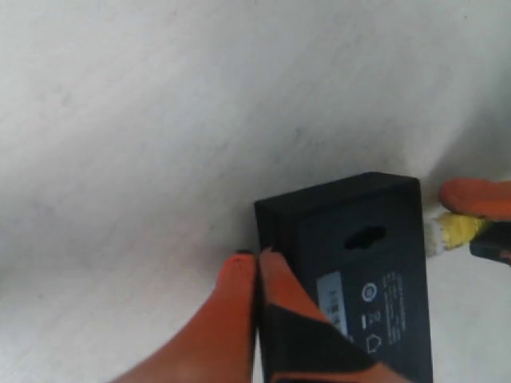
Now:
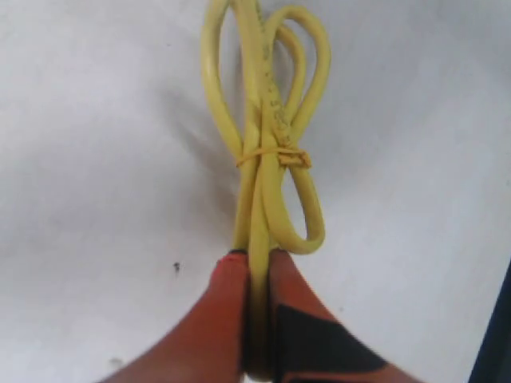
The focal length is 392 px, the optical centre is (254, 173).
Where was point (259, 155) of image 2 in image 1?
out of view
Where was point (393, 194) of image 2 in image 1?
out of view
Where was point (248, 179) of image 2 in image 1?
out of view
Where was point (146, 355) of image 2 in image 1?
on the gripper
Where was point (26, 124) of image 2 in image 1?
[479, 303]
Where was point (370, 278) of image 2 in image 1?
out of view
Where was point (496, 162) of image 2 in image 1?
out of view
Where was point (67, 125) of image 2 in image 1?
[492, 303]
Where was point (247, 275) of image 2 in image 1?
on the gripper
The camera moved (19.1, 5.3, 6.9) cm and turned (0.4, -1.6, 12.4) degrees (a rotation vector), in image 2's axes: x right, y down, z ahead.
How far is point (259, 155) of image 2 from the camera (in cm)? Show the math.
Same point in image 1: out of view, so can't triangulate
Depth ≈ 11.2 cm
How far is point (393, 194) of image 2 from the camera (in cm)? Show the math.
Same point in image 1: out of view, so can't triangulate
Depth ≈ 18.3 cm
